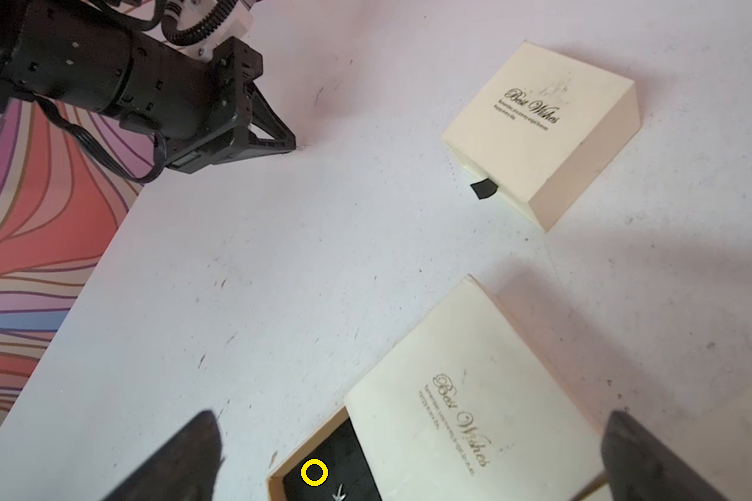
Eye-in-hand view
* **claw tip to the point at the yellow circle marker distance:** 16.3 cm
